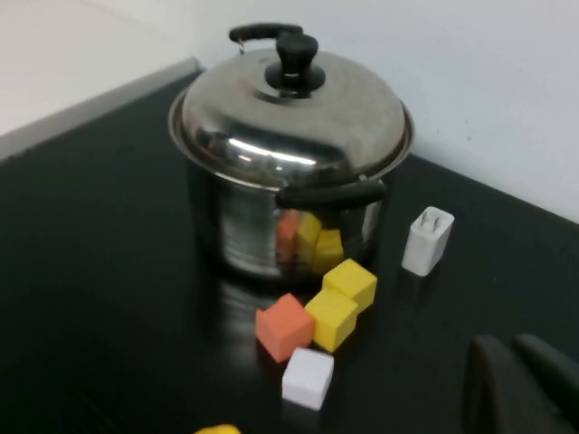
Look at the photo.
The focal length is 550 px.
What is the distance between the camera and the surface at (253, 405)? 17.1 inches, roughly.
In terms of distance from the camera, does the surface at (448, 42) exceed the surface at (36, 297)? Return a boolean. true
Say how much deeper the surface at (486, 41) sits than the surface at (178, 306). 4.3 inches farther.
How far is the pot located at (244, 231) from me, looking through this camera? The depth is 18.8 inches.
